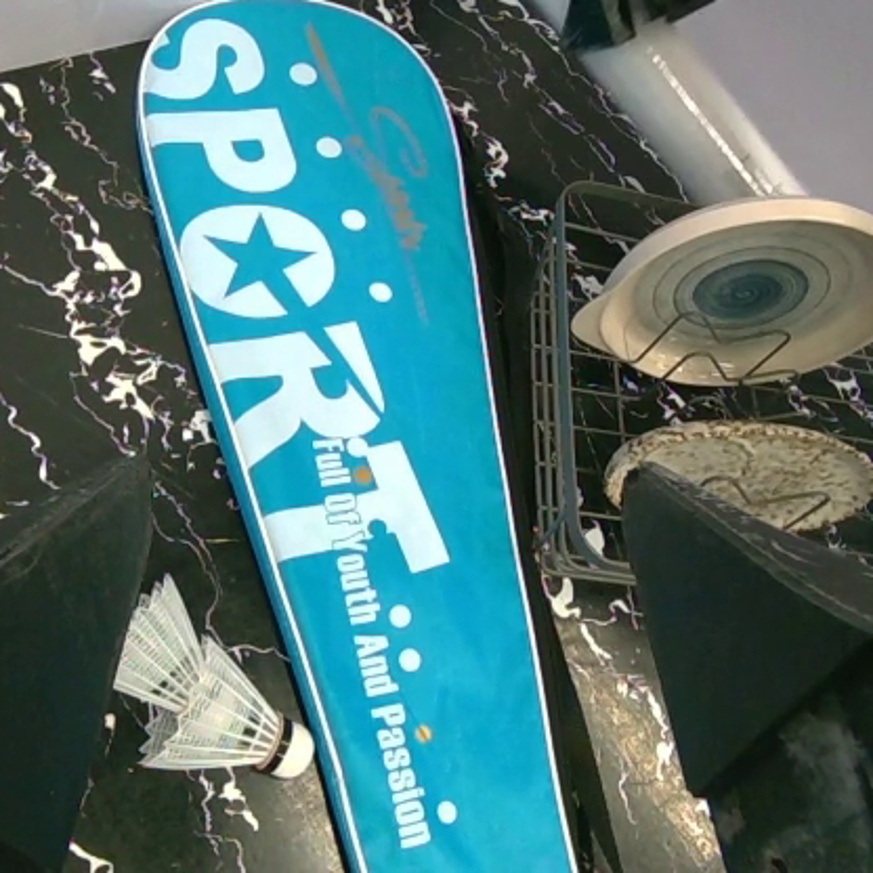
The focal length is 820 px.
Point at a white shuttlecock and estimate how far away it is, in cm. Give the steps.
Position in the image: (227, 727)
Edges: (187, 709), (292, 778)
Apparent size = √((292 - 187)² + (778 - 709)²) = 126 px
True size ≈ 6.4 cm
Distance from the camera = focal length · true size / apparent size = 820 · 6.4 / 126 = 41.7 cm
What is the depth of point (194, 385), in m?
0.511
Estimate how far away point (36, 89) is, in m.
0.592
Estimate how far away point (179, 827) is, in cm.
39.7
